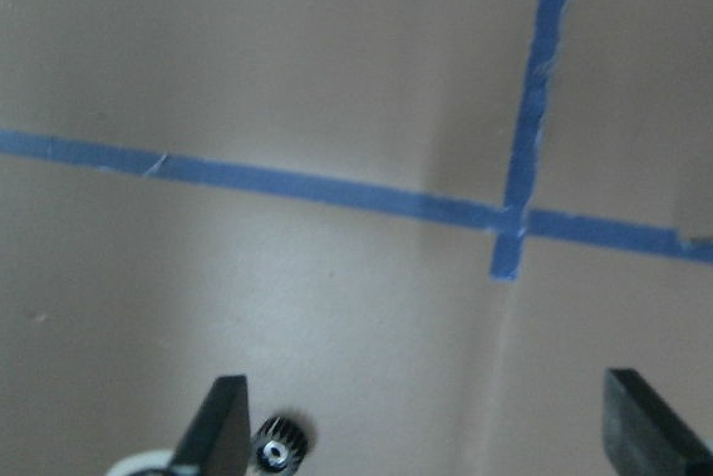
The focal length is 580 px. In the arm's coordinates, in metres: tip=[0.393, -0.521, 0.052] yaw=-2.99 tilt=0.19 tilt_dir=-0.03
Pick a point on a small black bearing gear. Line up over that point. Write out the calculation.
Small black bearing gear: pixel (280, 445)
Going straight down, the gripper lands at: (440, 316)
Offset right in the image ≈ -0.064 m
Offset up in the image ≈ -0.055 m
Image right, in the arm's axes = (cos(yaw), sin(yaw)) = (cos(-2.99), sin(-2.99)) = (-0.989, -0.151)
Image up, in the arm's axes = (-sin(yaw), cos(yaw)) = (0.151, -0.989)
Move = offset right * image right + offset up * image up = -0.064 * (-0.989, -0.151) + (-0.055) * (0.151, -0.989) = (0.055, 0.064) m
New position = tip + move = (0.393, -0.521) + (0.055, 0.064) = (0.448, -0.457) m
Distance to move = sqrt(0.055^2 + 0.064^2) = 0.084 m
Lined up to begin with (within 0.02 m)? 0.084 >= 0.02, so no
